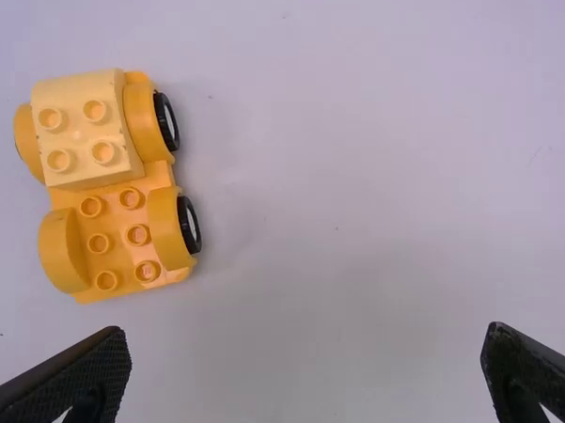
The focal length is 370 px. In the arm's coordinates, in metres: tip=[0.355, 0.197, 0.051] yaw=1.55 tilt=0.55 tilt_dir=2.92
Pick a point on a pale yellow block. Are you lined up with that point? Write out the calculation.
Pale yellow block: pixel (88, 152)
Going straight down, the gripper lands at: (284, 296)
Error right in the picture ≈ -0.075 m
Error up in the picture ≈ 0.061 m
Picture right, in the arm's axes = (cos(yaw), sin(yaw)) = (cos(1.55), sin(1.55)) = (0.021, 1.000)
Picture up, in the arm's axes = (-sin(yaw), cos(yaw)) = (-1.000, 0.021)
Move = error right * picture right + error up * picture up = -0.075 * (0.021, 1.000) + 0.061 * (-1.000, 0.021) = (-0.063, -0.074) m
Target = tip + move = (0.355, 0.197) + (-0.063, -0.074) = (0.292, 0.123) m
Distance to move = sqrt((-0.063)^2 + (-0.074)^2) = 0.097 m
Lined up (within 0.02 m)? 0.097 >= 0.02, so no
